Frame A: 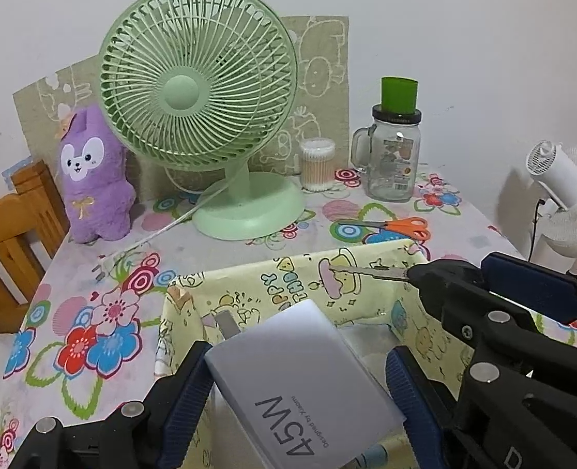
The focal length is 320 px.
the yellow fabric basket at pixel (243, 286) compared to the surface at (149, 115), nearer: The yellow fabric basket at pixel (243, 286)
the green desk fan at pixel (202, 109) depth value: 28 centimetres
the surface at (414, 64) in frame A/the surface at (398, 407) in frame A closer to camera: The surface at (398, 407) in frame A
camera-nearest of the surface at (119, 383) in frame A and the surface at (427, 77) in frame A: The surface at (119, 383) in frame A
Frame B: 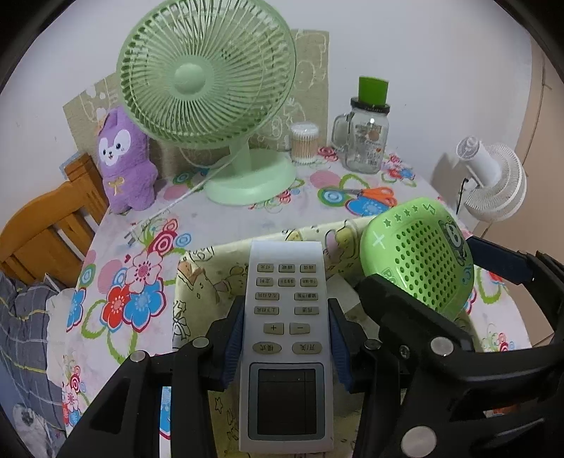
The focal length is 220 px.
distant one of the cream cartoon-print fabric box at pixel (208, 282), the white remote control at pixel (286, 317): The cream cartoon-print fabric box
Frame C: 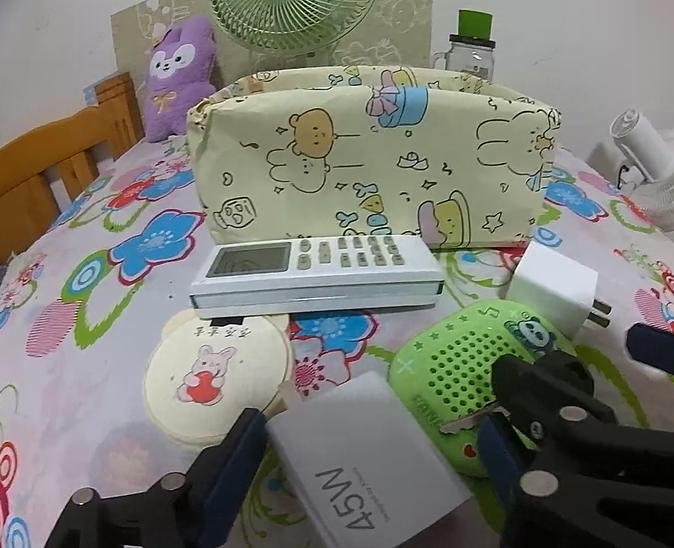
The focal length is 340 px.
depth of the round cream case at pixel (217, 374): 13 centimetres
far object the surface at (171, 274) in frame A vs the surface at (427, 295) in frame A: The surface at (171, 274) in frame A
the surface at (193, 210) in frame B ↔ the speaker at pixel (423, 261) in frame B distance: 34 centimetres
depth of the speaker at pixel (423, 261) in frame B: 9 centimetres
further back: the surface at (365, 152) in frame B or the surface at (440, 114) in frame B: The surface at (440, 114) in frame B
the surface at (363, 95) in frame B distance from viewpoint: 28 centimetres
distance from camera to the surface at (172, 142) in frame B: 23 centimetres
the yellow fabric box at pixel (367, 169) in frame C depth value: 16 centimetres
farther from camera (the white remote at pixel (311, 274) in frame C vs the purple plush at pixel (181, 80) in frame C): The purple plush
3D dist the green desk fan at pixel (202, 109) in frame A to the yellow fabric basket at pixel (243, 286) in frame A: 17 centimetres
